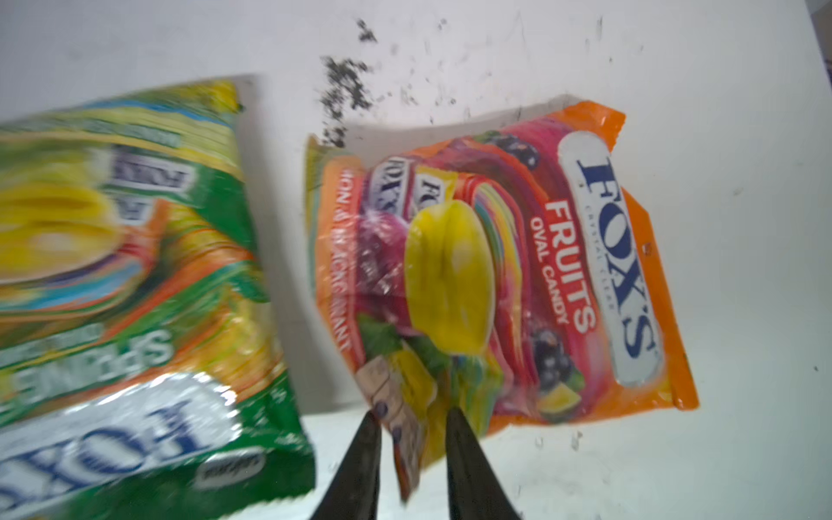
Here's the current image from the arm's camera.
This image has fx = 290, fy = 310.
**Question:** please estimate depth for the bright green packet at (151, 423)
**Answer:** about 3.8 inches

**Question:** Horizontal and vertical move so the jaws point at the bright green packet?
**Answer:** left: 3.5 inches, down: 0.1 inches

